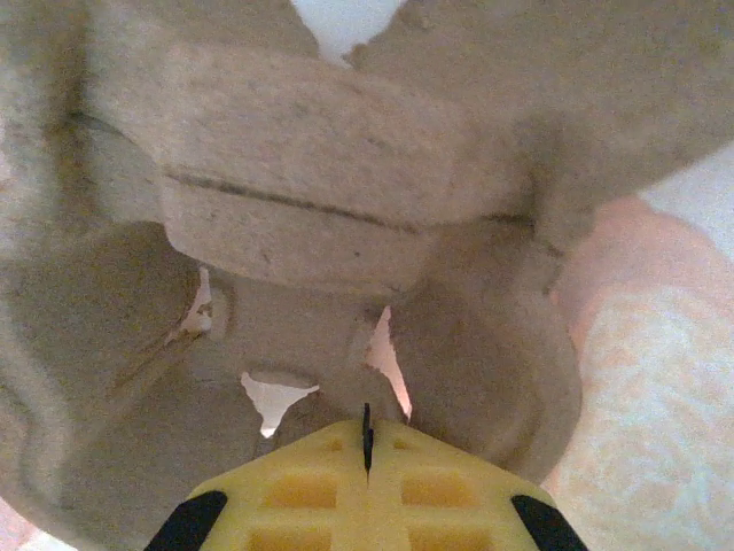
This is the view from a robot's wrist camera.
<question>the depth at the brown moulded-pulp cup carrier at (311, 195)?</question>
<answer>2.8 inches</answer>
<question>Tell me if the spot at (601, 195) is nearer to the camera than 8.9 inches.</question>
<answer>yes</answer>
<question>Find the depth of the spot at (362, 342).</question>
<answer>4.9 inches</answer>
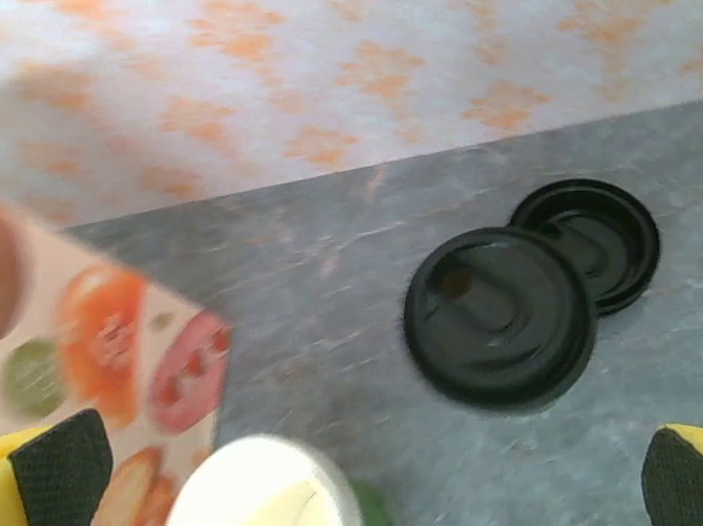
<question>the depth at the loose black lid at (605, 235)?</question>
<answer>13.6 inches</answer>
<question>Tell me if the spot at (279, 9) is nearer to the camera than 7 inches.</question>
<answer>no</answer>
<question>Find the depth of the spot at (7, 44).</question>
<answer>13.6 inches</answer>
